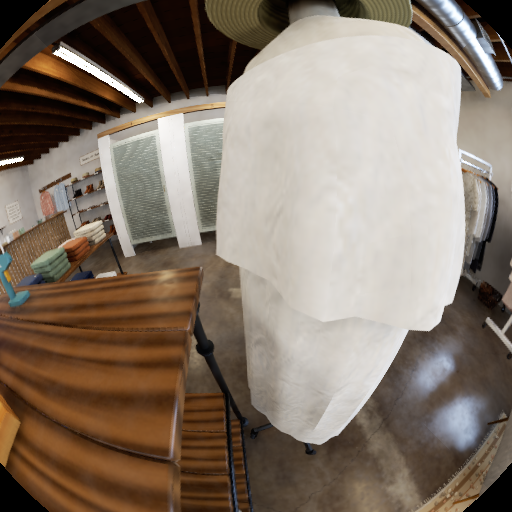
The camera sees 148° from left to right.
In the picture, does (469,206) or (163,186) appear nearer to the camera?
(469,206)

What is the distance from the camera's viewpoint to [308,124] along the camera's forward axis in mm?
147

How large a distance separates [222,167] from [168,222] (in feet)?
10.202

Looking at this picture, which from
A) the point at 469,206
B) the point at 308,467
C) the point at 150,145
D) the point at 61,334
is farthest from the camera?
the point at 150,145

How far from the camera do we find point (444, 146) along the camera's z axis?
3.77 inches

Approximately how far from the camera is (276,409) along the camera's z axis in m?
0.470

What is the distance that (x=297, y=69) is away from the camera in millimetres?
141

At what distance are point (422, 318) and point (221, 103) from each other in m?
3.264

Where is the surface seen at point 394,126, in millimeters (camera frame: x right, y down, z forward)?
(116, -108, 112)

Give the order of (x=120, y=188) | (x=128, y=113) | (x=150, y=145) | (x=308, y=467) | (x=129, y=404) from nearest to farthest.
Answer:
(x=129, y=404), (x=308, y=467), (x=150, y=145), (x=120, y=188), (x=128, y=113)

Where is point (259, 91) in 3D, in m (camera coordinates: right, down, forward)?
(0.004, -0.203, 0.185)

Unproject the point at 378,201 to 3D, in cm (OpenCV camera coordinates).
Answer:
(10.6, -4.7, 14.4)

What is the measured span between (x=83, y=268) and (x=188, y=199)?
2.606m

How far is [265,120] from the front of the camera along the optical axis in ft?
0.611

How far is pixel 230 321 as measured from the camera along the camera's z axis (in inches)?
67.25

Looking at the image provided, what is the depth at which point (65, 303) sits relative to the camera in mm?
313

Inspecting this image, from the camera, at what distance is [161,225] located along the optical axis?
3.007 meters

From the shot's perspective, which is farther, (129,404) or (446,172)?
(129,404)

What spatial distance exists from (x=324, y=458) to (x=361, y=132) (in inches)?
52.84

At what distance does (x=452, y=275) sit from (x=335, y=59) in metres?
0.272

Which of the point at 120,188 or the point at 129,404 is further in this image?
the point at 120,188

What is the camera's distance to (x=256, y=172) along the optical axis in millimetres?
225

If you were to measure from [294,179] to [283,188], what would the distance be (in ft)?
0.069
